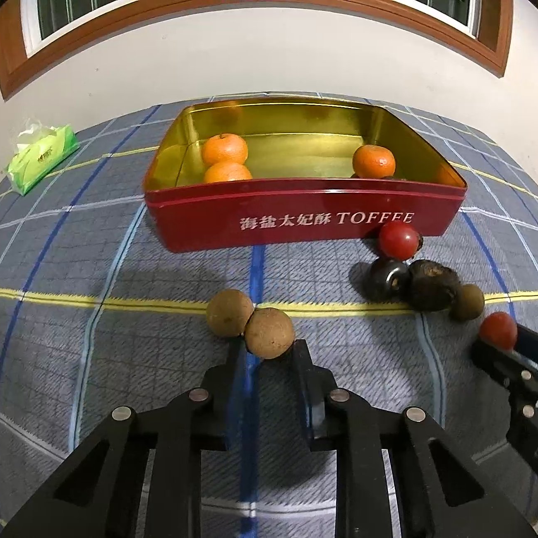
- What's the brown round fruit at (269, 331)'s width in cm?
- The brown round fruit at (269, 331): about 2.3 cm.
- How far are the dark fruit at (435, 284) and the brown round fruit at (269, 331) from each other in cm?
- Around 9.9 cm, point to point.
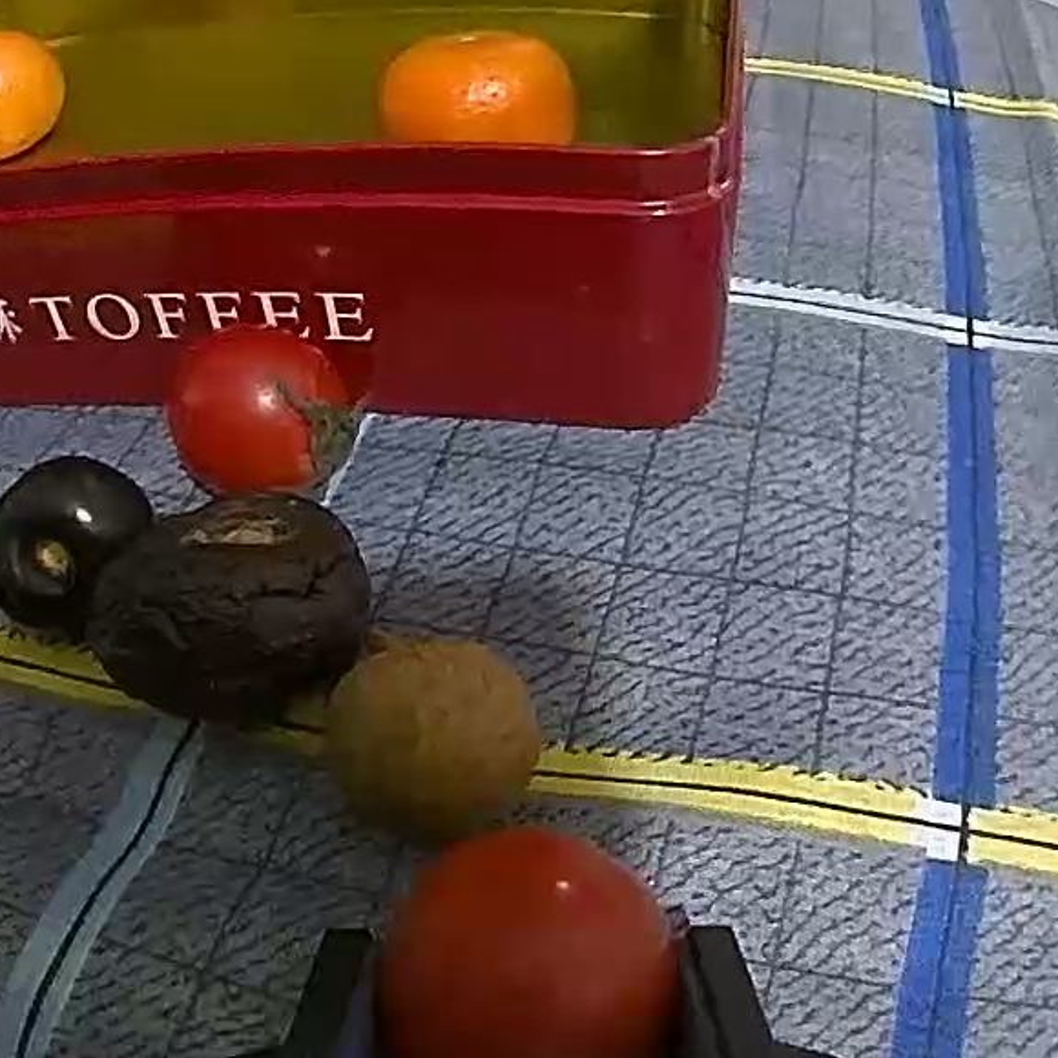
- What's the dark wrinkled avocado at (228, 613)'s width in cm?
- The dark wrinkled avocado at (228, 613): about 3.6 cm.
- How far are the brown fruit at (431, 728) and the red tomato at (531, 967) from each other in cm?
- Around 3.4 cm, point to point.
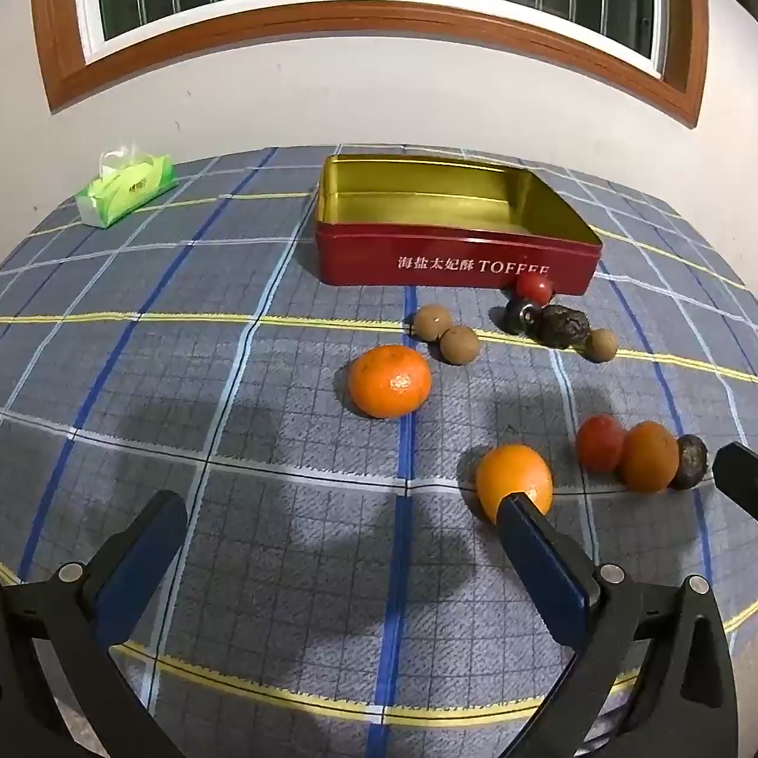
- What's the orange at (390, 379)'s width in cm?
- The orange at (390, 379): about 4.3 cm.
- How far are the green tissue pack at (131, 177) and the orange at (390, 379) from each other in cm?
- Around 46.1 cm, point to point.
